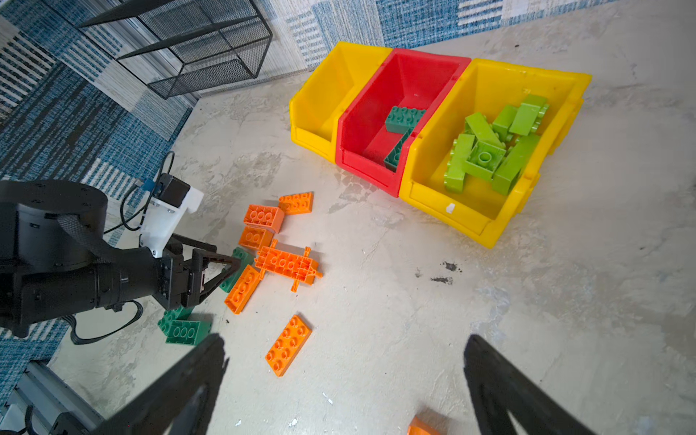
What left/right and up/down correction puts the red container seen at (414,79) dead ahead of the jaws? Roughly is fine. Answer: 114 millimeters to the right and 92 millimeters up, roughly.
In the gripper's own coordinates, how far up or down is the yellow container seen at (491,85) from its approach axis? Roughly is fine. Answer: Go 85 millimeters up.
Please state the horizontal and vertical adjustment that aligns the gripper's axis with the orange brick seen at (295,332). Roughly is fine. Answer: Aligning the claw with the orange brick seen at (295,332) in gripper coordinates takes 60 millimeters to the left and 185 millimeters down.
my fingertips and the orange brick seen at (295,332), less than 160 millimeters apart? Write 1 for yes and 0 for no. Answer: 0
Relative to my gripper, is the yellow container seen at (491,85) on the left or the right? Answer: Looks like right.
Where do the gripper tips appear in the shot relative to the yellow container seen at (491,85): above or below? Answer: The gripper tips appear below the yellow container seen at (491,85) in the shot.
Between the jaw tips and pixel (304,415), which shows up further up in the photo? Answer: The jaw tips are further up in the photo.
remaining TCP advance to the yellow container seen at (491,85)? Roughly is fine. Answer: About 276 millimeters along the axis.
